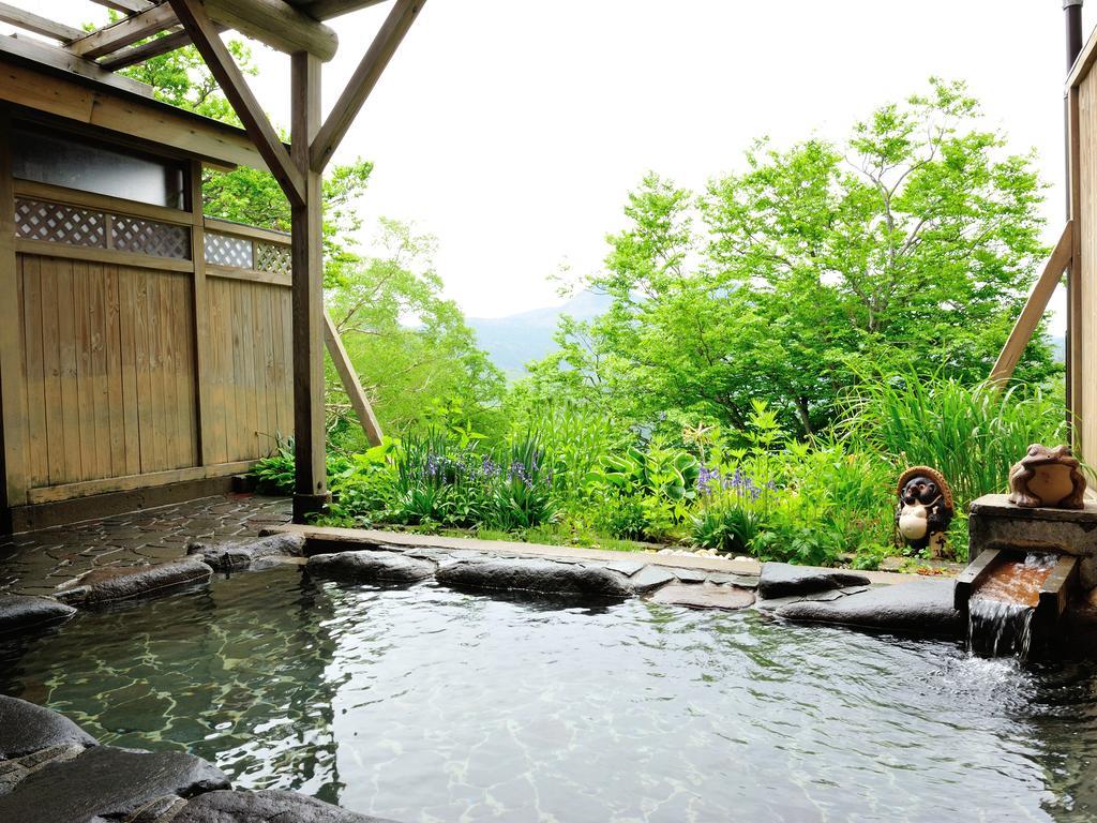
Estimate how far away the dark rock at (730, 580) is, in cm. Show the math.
Opposite edges: (709, 578), (758, 583)
Physical size ~ 27.1 cm
Size in the image = sqrt((758 - 709)**2 + (583 - 578)**2) = 49 px
Focal length ~ 780 px
Distance from the camera = focal length * physical size / size in the image = 780 * 27.1 / 49 = 431.4 cm
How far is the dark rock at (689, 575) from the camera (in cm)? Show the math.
Opposite edges: (674, 574), (706, 578)
Physical size ~ 18.5 cm
Size in the image = sqrt((706 - 674)**2 + (578 - 574)**2) = 32 px
Distance from the camera = focal length * physical size / size in the image = 780 * 18.5 / 32 = 450.9 cm
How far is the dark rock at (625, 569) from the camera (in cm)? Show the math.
Opposite edges: (604, 567), (645, 564)
Physical size ~ 23.8 cm
Size in the image = sqrt((645 - 604)**2 + (567 - 564)**2) = 41 px
Distance from the camera = focal length * physical size / size in the image = 780 * 23.8 / 41 = 452.8 cm
